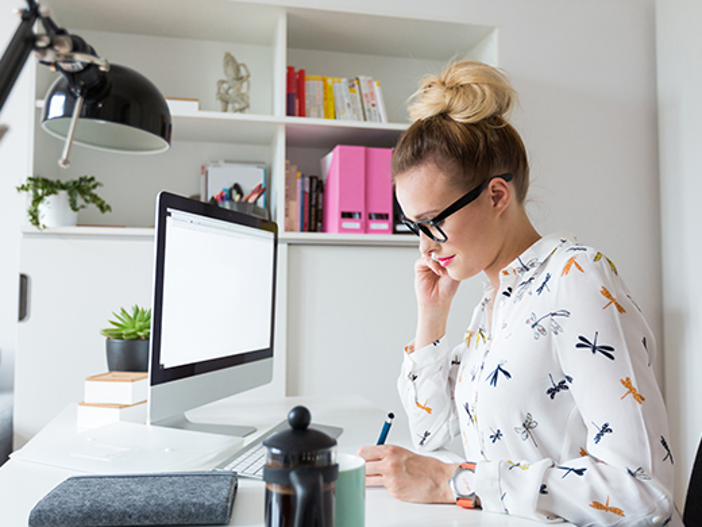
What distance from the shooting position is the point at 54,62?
19.3 inches

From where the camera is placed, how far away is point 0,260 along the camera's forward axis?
2408 mm

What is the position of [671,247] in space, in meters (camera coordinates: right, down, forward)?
(1.32, -0.06, 2.36)

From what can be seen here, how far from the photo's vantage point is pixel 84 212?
2.31 m

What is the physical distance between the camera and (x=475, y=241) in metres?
1.08

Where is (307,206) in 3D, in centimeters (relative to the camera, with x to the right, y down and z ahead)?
(-17, -22, 223)

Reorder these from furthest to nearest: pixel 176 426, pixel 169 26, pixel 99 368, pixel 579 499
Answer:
1. pixel 169 26
2. pixel 99 368
3. pixel 176 426
4. pixel 579 499

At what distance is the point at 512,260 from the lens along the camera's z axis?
1128mm

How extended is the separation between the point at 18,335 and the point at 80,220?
0.55 m

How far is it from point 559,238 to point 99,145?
0.85 m

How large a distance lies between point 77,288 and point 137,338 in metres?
0.82

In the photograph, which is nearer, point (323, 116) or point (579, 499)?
point (579, 499)

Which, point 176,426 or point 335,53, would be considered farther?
point 335,53

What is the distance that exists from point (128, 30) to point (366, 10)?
988mm

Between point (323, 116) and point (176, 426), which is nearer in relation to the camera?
point (176, 426)

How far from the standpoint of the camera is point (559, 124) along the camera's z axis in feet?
7.73

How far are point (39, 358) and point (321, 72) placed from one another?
161 cm

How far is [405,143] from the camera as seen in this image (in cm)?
109

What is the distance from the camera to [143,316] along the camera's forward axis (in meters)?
1.30

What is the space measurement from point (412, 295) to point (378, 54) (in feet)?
3.74

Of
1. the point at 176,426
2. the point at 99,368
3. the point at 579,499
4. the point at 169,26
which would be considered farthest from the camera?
the point at 169,26

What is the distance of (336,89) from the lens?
230 cm

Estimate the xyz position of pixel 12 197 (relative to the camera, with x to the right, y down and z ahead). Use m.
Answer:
(-1.42, -0.27, 2.41)
